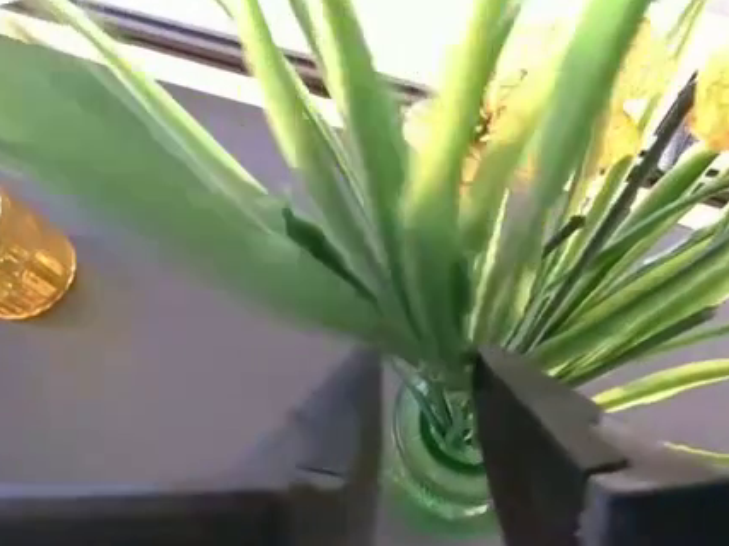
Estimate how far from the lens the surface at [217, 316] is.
347 mm
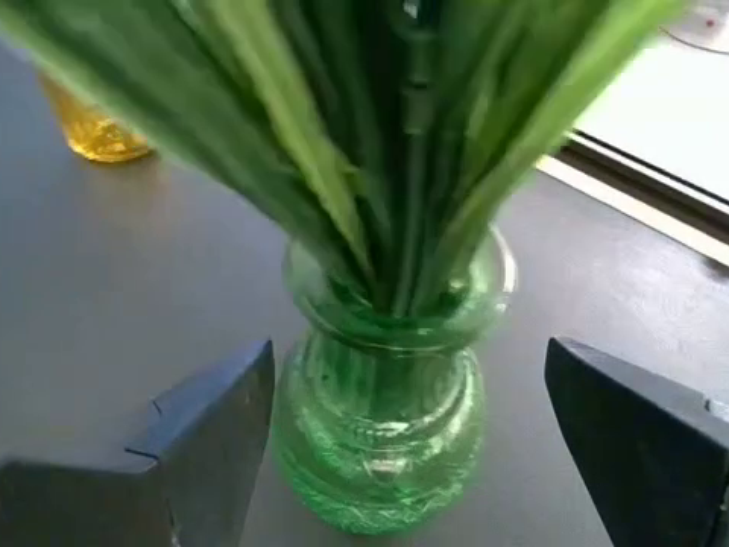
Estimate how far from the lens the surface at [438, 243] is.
87 mm
